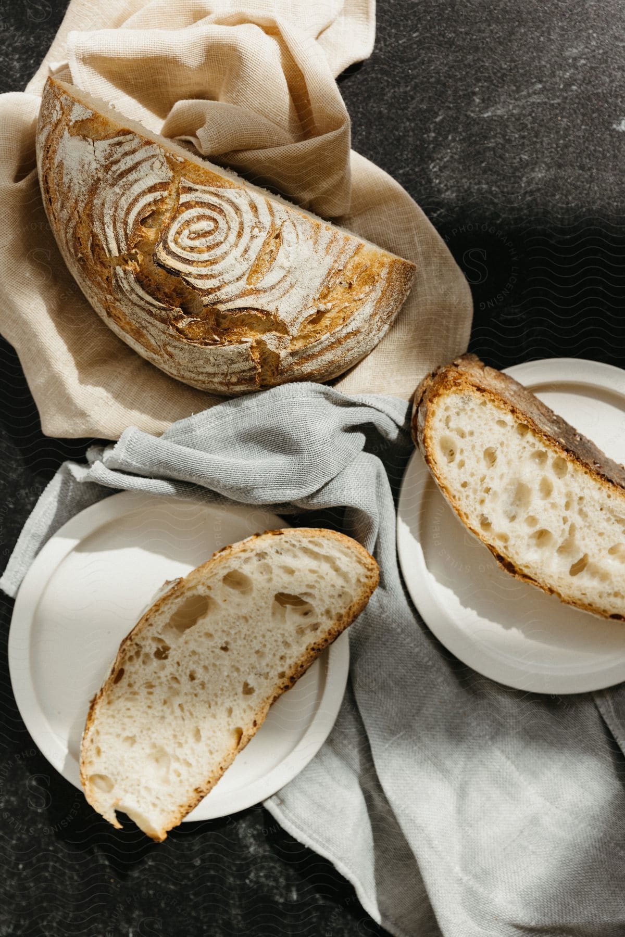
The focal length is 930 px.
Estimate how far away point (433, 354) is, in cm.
51.7
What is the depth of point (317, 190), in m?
0.501
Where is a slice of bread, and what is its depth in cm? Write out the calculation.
Position in the image: (215, 668)
Endpoints: (95, 806), (336, 533)
Size in pixels = √((336 - 95)² + (806 - 533)²) = 364 px
Physical size ≈ 19.6 cm
Distance = focal length · physical size / size in pixels = 930 · 19.6 / 364 = 50.1 cm
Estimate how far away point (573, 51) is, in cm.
54.1
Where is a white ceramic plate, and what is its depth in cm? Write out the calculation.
Position in the image: (107, 610)
Endpoints: (39, 557), (312, 756)
Size in pixels = √((312 - 39)² + (756 - 557)²) = 338 px
Physical size ≈ 18.9 cm
Distance = focal length · physical size / size in pixels = 930 · 18.9 / 338 = 52.0 cm
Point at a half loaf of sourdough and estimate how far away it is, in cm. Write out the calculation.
Position in the image: (205, 257)
Endpoints: (37, 154), (365, 353)
Size in pixels = √((365 - 37)² + (353 - 154)²) = 384 px
Physical size ≈ 18.8 cm
Distance = focal length · physical size / size in pixels = 930 · 18.8 / 384 = 45.5 cm
